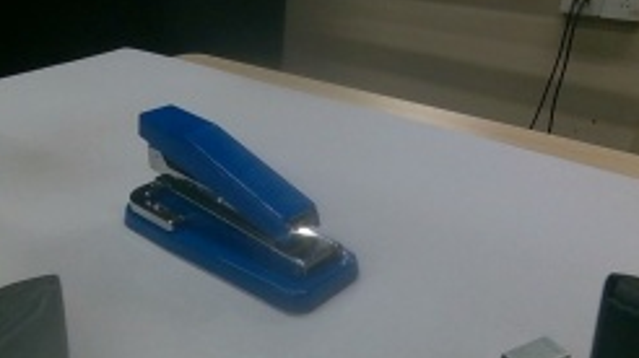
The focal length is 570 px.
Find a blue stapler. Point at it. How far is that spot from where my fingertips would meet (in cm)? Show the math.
Where the fingertips would meet: pixel (321, 291), depth ~ 11.2 cm
Blue stapler: pixel (219, 211), depth ~ 28.2 cm
Ahead = object depth - fingertip depth = 28.2 - 11.2 = 17.0 cm
Right of the fingertips ~ -3.7 cm
Down from the fingertips ~ -3.0 cm
Total distance = sqrt(ahead**2 + right**2 + down**2) = sqrt(17.0**2 + (-3.7)**2 + (-3.0)**2) = 17.7 cm
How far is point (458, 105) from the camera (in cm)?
151.3
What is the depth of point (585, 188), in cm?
35.4
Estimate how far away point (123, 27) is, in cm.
101.9
